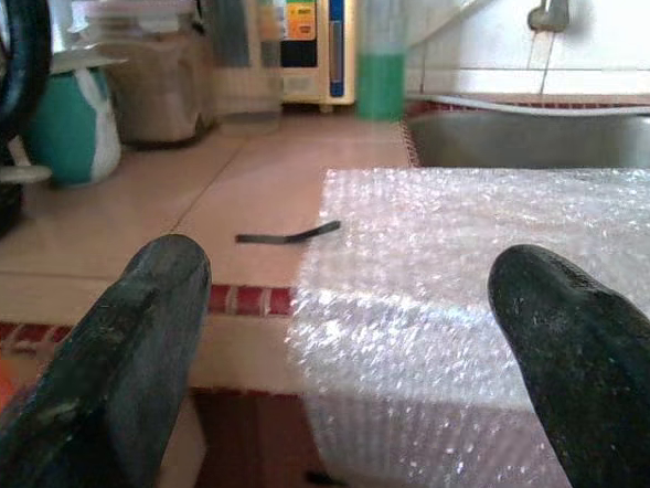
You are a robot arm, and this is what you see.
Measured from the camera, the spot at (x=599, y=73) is 0.70 m away.
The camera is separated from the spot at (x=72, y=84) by 0.36 m.
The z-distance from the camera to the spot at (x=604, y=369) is 0.07 m.
